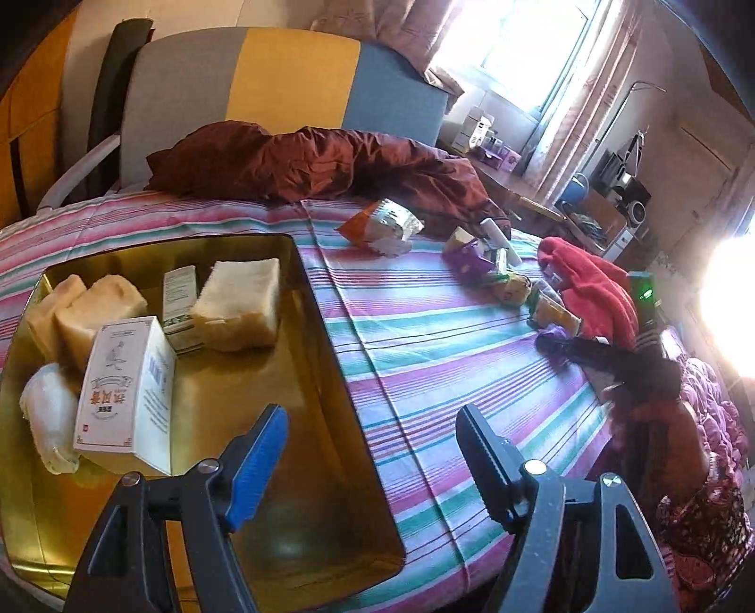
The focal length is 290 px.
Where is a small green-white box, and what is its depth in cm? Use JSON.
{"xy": [180, 302], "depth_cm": 18.5}
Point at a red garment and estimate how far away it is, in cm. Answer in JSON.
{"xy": [595, 288], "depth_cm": 43.8}
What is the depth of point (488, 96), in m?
1.023
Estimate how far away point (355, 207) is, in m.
0.436
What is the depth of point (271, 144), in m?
0.299
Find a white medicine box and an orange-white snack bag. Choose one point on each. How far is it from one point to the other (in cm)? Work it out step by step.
White medicine box: pixel (125, 396), depth ≈ 11.7 cm
Orange-white snack bag: pixel (382, 224), depth ≈ 32.2 cm
Offset across the image ≈ 22.0 cm
Depth offset = 32.2 - 11.7 = 20.5 cm
Total distance = √(offset across the image² + depth offset²) = √(22.0² + 20.5²) = 30.1 cm
